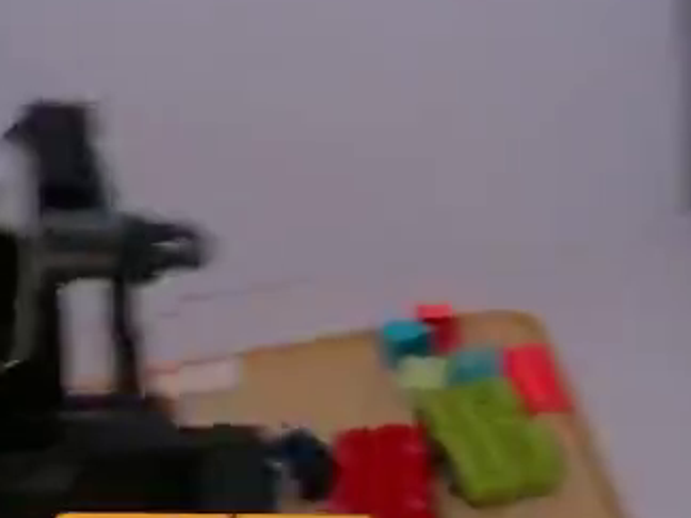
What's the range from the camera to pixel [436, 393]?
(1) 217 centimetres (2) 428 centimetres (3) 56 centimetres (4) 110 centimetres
3
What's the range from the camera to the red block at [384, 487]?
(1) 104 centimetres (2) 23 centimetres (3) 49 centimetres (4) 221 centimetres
3
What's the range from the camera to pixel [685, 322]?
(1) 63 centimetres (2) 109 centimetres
1
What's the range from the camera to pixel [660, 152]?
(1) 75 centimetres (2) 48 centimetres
1
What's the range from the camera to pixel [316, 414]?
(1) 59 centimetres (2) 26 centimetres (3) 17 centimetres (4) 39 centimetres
1
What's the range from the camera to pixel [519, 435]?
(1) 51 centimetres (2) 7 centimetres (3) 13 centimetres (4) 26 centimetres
1
